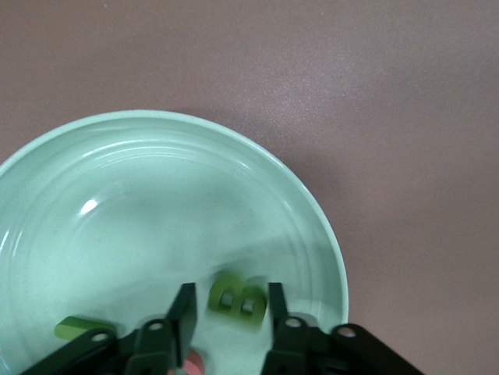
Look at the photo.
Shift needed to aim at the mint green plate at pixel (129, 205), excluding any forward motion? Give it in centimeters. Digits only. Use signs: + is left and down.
5.6, -5.1
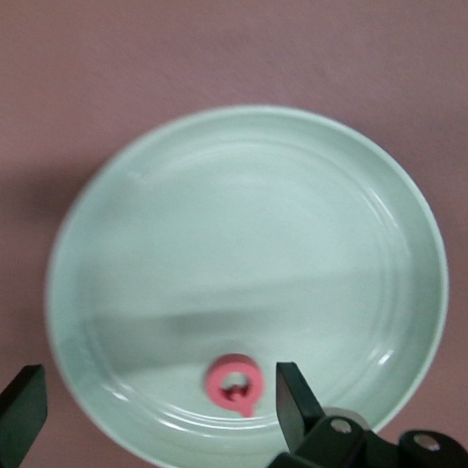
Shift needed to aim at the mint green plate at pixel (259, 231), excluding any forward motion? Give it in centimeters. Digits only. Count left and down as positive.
-4.9, -5.2
